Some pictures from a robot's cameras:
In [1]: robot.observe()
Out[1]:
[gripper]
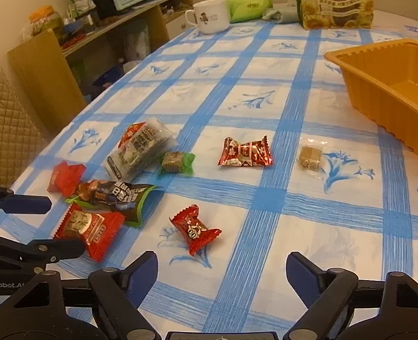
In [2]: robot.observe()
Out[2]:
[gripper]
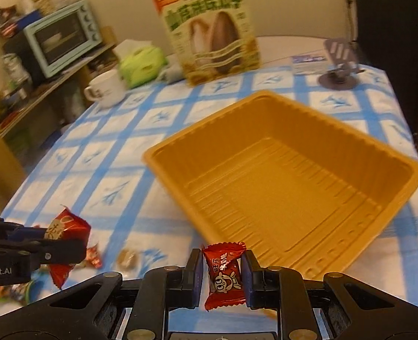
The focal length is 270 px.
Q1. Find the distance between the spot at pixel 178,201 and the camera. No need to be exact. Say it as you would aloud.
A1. Twenty-eight centimetres

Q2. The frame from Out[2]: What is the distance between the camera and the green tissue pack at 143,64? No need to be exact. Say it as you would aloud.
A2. Seventy-four centimetres

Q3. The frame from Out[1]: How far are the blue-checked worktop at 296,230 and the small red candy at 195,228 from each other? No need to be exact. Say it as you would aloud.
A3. Eight centimetres

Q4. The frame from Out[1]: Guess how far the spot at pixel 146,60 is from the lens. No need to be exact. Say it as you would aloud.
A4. Sixty centimetres

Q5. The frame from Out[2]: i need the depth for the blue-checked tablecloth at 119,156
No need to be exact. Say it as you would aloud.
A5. Fifty centimetres

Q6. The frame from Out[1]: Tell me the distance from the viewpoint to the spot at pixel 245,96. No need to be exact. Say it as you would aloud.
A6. Thirty-eight centimetres

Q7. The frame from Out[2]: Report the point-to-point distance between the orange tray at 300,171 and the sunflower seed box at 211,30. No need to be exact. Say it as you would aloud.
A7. Forty centimetres

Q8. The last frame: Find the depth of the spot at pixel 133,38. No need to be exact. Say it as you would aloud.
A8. One hundred thirty-eight centimetres

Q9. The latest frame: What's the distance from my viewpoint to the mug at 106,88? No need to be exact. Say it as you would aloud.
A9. Sixty-seven centimetres

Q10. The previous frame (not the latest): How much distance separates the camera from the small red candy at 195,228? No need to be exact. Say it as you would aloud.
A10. Twenty-two centimetres

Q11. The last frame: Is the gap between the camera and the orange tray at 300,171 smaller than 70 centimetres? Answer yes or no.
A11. Yes

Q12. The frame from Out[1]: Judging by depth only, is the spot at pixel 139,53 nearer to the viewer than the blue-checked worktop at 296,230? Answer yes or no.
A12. No

